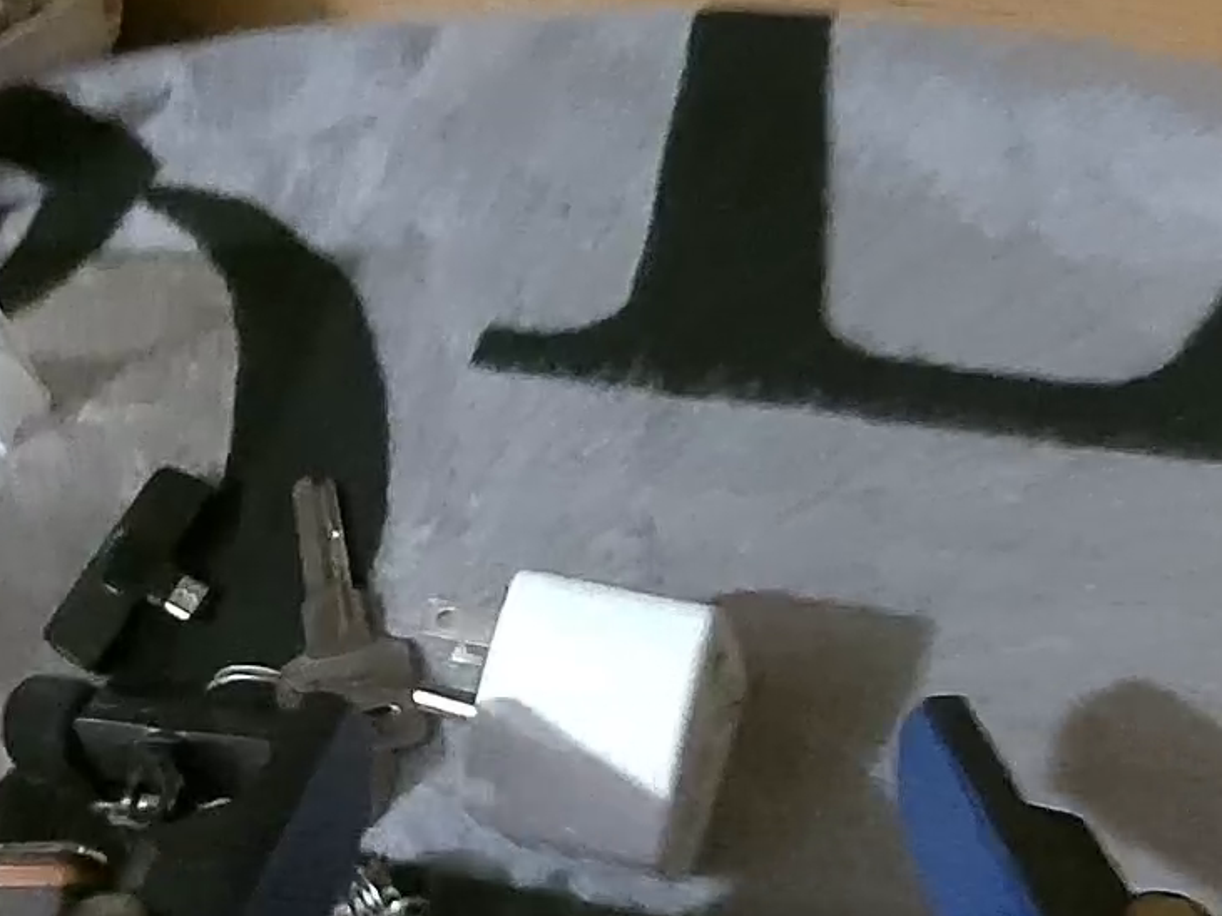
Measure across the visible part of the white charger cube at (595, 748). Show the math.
Real span ≈ 3.6 cm
Opposite edges: (570, 855), (632, 591)
Apparent span = √((632 − 570)² + (855 − 591)²) = 271 px
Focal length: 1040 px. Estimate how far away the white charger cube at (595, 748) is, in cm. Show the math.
Depth = focal length × real span / apparent span = 1040 × 3.6 / 271 = 13.8 cm
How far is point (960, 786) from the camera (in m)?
0.097
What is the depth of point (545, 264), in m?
0.230
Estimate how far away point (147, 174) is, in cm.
26.8
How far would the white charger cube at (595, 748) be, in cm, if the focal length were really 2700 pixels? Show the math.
Depth = focal length × real span / apparent span = 2700 × 3.6 / 271 = 35.9 cm
